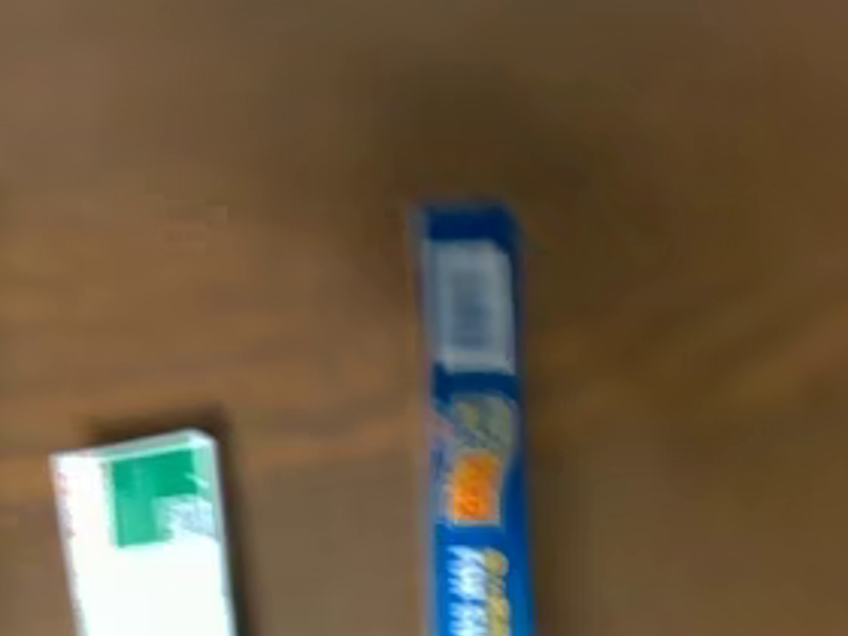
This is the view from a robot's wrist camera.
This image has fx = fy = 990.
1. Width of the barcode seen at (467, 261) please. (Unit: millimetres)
20 millimetres
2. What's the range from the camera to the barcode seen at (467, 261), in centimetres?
26.2 centimetres
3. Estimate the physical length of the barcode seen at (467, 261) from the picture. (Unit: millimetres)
35 millimetres
